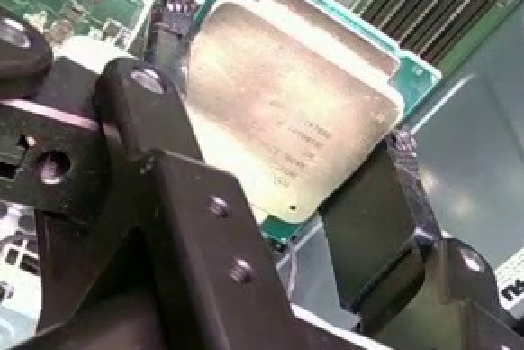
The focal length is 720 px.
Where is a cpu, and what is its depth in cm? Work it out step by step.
Location: (289, 116)
Edge pixels: (190, 42), (364, 159)
Span in pixels = sqrt((364 - 190)^2 + (159 - 42)^2) = 210 px
True span: about 4.4 cm
Depth = focal length * true span / span in pixels = 720 * 4.4 / 210 = 15.1 cm
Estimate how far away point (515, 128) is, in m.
0.242
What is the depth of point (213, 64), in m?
0.139
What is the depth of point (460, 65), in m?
0.284
